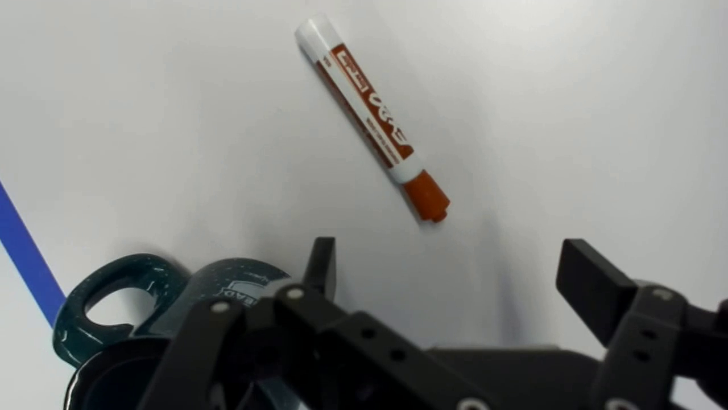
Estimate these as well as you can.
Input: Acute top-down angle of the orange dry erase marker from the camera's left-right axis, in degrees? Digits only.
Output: 54
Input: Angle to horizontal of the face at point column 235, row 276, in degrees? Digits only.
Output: 89
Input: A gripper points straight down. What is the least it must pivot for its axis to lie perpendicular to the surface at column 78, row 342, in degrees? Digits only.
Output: 34
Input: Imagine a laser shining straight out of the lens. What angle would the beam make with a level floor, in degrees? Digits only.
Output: 71
